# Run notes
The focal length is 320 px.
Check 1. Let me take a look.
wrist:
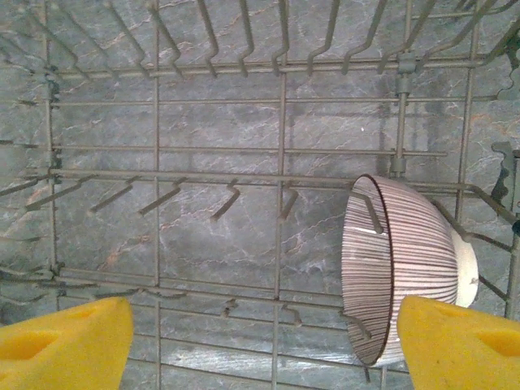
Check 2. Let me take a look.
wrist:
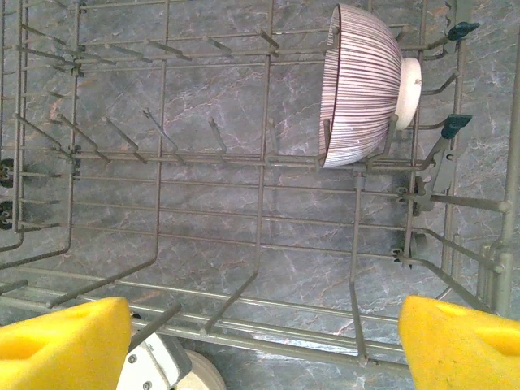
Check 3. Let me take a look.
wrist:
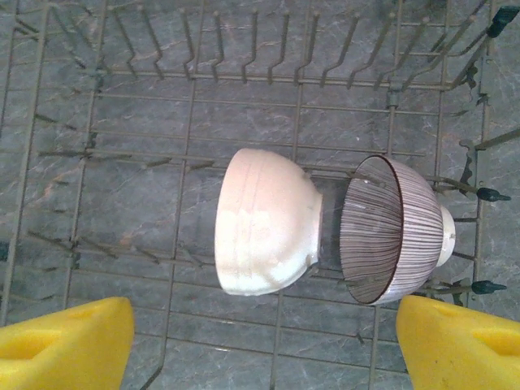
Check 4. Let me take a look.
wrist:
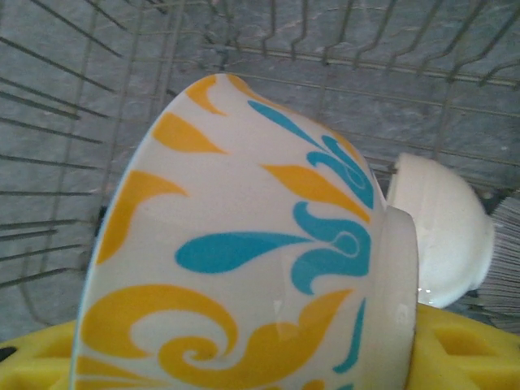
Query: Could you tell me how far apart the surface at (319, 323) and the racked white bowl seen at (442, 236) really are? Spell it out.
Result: Fifteen centimetres.
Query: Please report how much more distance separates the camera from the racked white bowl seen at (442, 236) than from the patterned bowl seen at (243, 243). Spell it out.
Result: Twelve centimetres.
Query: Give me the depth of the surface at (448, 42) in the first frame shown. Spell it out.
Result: Twenty-five centimetres.
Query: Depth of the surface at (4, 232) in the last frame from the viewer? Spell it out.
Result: Forty-two centimetres.
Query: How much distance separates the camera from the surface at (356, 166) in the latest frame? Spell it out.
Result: Seven centimetres.
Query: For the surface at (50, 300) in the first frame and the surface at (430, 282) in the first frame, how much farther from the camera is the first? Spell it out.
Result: Twenty-one centimetres.
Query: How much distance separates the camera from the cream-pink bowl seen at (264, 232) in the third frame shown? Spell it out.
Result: Twenty centimetres.
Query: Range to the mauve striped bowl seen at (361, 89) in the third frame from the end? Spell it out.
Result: Eighteen centimetres.
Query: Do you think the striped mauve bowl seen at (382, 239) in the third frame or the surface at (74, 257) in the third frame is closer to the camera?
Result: The striped mauve bowl seen at (382, 239) in the third frame.
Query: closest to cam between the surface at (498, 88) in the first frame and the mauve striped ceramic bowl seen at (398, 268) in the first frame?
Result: The mauve striped ceramic bowl seen at (398, 268) in the first frame.
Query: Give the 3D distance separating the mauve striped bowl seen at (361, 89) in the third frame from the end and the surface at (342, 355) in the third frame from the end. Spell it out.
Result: Fourteen centimetres.
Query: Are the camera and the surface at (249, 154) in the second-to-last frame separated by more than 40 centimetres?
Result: No.
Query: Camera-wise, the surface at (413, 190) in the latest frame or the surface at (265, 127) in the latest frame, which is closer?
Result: The surface at (265, 127) in the latest frame.
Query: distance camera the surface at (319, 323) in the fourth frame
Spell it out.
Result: Six centimetres.
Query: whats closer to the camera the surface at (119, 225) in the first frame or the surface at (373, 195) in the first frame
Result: The surface at (373, 195) in the first frame.
